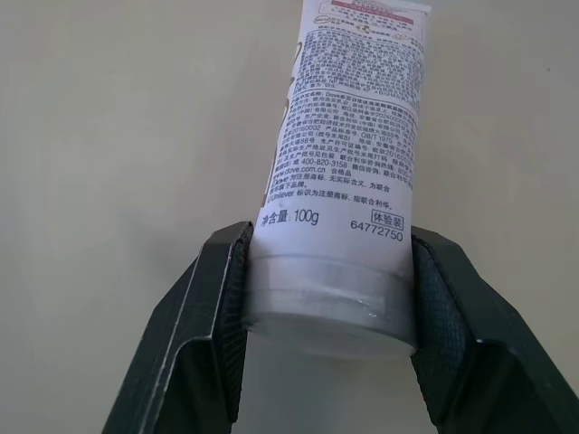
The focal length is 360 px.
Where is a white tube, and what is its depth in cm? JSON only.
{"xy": [348, 155], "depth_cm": 8.7}
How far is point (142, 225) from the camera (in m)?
0.113
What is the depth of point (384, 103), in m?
0.099
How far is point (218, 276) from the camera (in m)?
0.068
